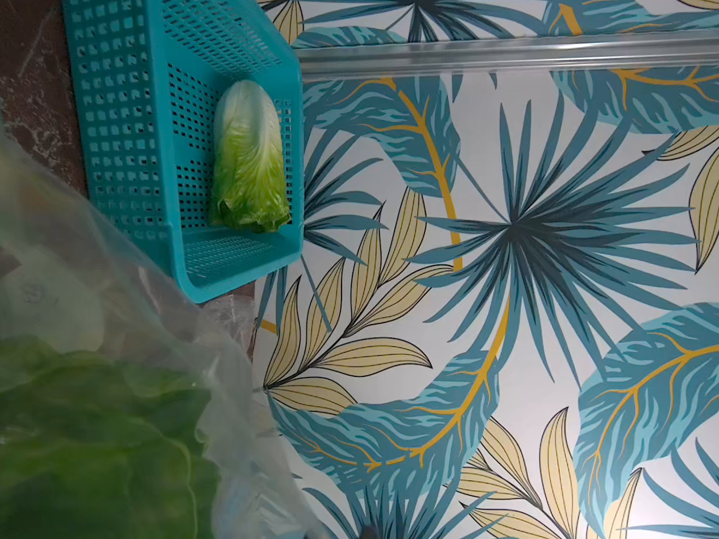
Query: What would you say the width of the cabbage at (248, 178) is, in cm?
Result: 8.9 centimetres
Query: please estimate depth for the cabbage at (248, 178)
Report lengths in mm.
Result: 487 millimetres
